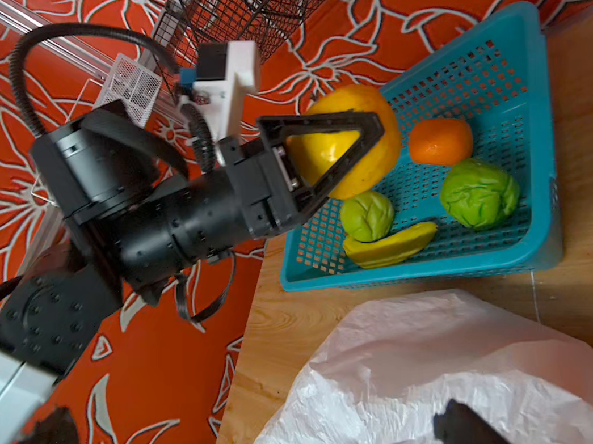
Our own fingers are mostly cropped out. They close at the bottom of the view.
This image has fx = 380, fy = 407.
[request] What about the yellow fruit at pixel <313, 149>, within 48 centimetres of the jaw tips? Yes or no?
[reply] yes
